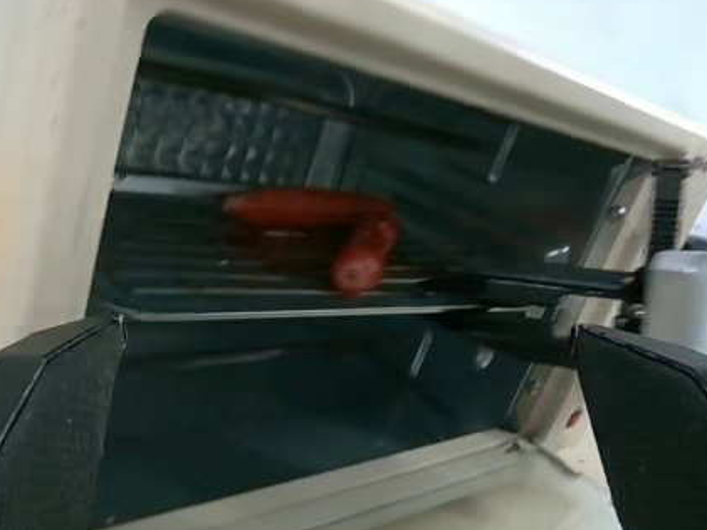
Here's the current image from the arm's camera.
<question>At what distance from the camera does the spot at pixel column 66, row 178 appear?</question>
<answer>13.3cm.</answer>
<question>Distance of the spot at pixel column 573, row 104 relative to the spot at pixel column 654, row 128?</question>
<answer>6.5cm.</answer>
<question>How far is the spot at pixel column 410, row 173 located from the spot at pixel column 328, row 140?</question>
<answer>5.7cm.</answer>
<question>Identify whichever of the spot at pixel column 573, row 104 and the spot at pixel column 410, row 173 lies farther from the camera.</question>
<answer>The spot at pixel column 410, row 173.</answer>
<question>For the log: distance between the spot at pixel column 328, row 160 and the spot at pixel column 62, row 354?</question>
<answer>36.6cm.</answer>
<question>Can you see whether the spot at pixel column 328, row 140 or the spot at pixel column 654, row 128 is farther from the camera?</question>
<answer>The spot at pixel column 328, row 140.</answer>
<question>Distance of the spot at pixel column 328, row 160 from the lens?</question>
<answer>43.2cm.</answer>
